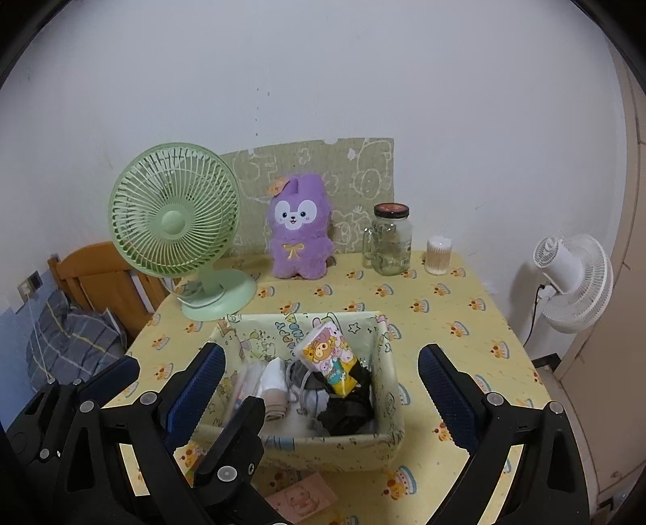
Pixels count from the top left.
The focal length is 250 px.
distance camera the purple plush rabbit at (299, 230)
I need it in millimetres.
It's 484 millimetres away.
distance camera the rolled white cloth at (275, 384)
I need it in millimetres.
It's 253 millimetres away.
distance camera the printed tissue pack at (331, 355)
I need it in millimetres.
It's 239 millimetres away.
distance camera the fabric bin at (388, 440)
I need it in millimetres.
It's 145 millimetres away.
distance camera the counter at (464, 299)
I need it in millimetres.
It's 410 millimetres away.
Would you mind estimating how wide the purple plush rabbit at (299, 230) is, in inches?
5.1 inches or so.
